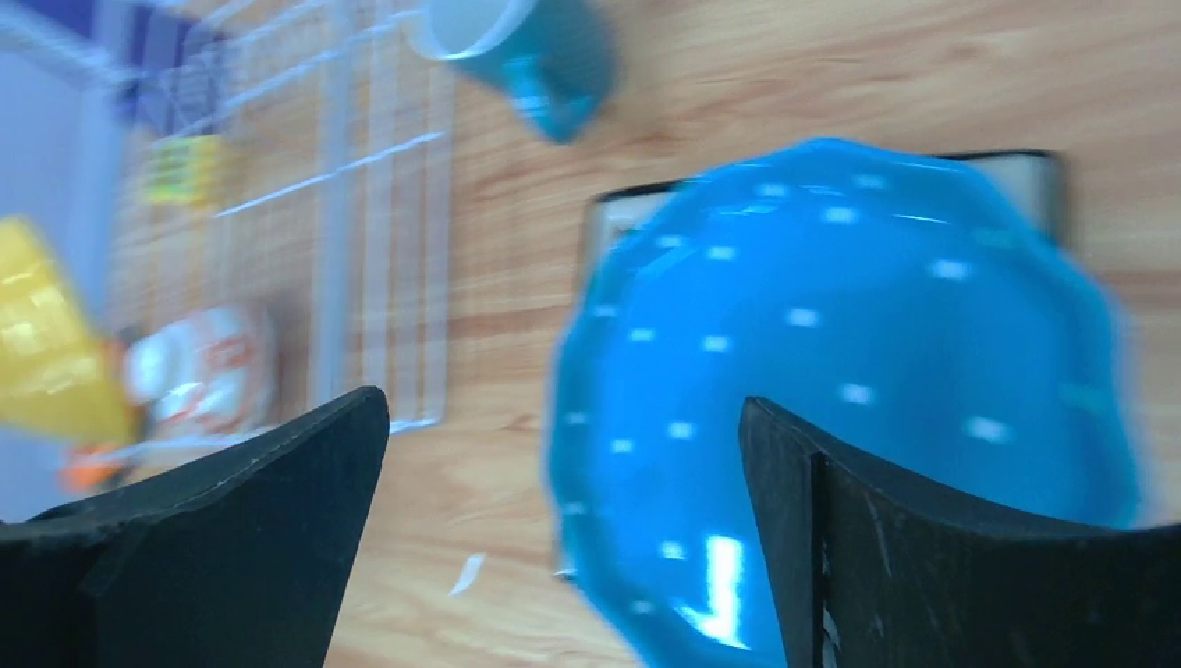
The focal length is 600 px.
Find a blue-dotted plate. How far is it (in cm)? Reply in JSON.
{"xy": [839, 284], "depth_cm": 21.0}
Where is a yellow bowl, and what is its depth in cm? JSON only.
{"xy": [63, 400], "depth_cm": 26.6}
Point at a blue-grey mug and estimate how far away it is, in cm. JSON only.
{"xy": [531, 48], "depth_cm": 28.6}
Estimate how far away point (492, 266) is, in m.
0.390
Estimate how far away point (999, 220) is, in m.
0.171
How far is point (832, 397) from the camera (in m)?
0.202
